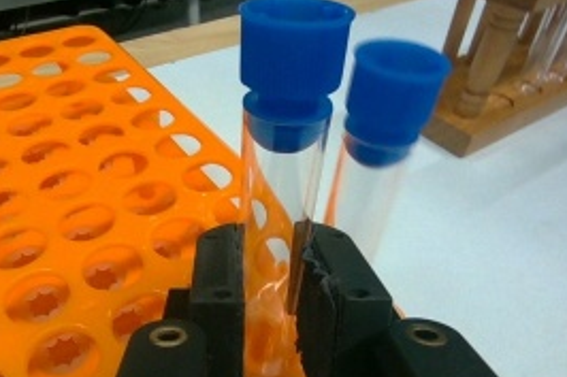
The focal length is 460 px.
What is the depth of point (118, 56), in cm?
23.4
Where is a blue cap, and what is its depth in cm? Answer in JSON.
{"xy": [399, 73], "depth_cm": 7.7}
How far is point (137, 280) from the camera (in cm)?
13.4
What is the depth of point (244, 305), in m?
0.075
